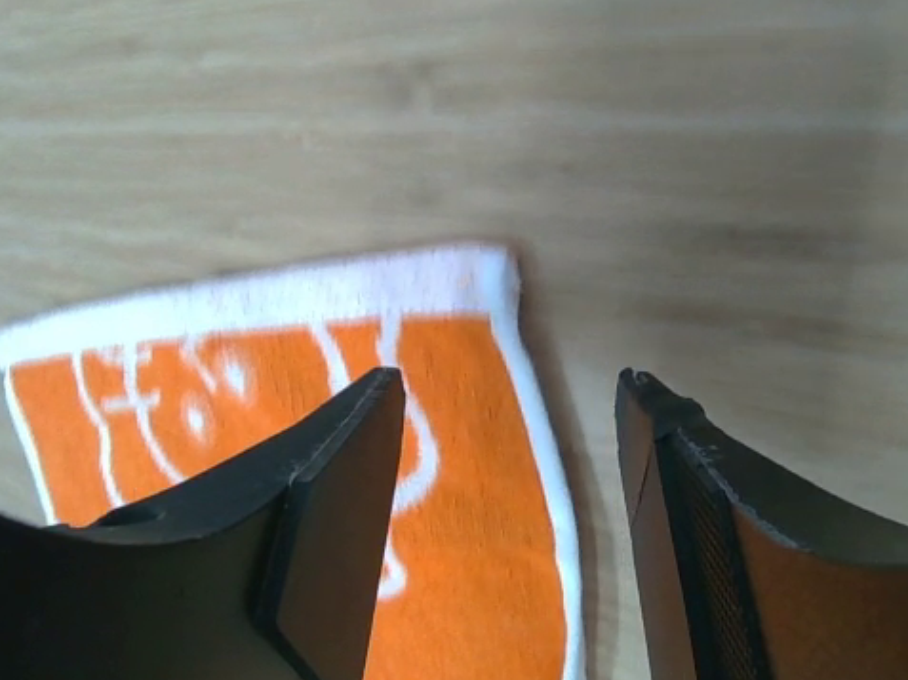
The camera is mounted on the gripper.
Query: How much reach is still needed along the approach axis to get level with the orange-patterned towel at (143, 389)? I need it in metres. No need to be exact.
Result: 0.06
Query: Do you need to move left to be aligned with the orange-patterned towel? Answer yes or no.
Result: Yes.
